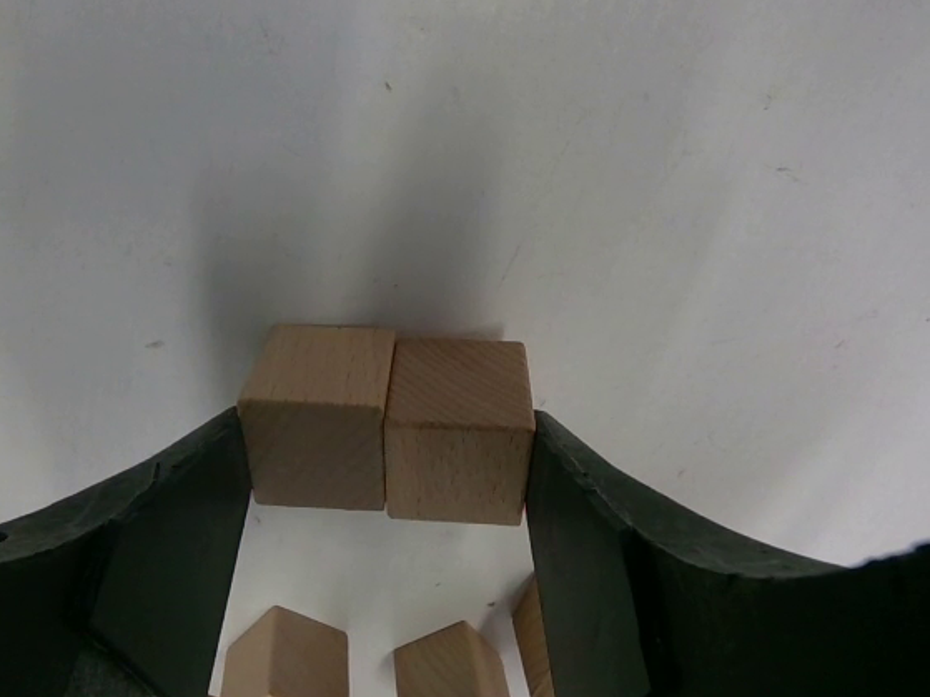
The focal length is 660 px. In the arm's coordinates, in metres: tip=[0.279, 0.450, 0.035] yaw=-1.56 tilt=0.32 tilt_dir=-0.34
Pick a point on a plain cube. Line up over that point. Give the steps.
Plain cube: at (315, 393)
Spot straight below the gripper: (388, 420)
Gap right in the picture ≈ -0.015 m
Gap up in the picture ≈ 0.014 m
Picture right, in the arm's axes = (cos(yaw), sin(yaw)) = (cos(-1.56), sin(-1.56)) = (0.011, -1.000)
Picture up, in the arm's axes = (-sin(yaw), cos(yaw)) = (1.000, 0.011)
Move = gap right * picture right + gap up * picture up = -0.015 * (0.011, -1.000) + 0.014 * (1.000, 0.011) = (0.014, 0.015) m
Goal = tip + move = (0.279, 0.450) + (0.014, 0.015) = (0.293, 0.465) m
Length of the move = sqrt(0.014^2 + 0.015^2) = 0.021 m
Lined up before moving (within 0.02 m)? 0.021 >= 0.02, so no
